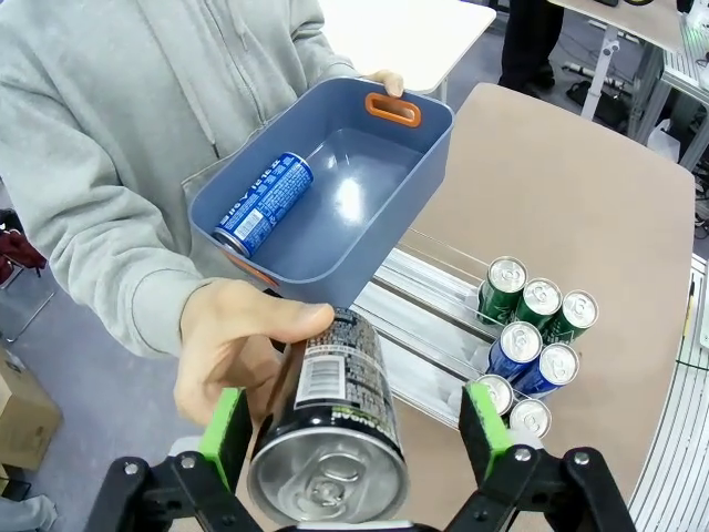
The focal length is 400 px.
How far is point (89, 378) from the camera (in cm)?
158.1
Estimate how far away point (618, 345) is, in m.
0.552
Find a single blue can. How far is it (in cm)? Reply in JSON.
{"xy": [264, 202], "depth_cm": 43.9}
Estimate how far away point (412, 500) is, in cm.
49.1
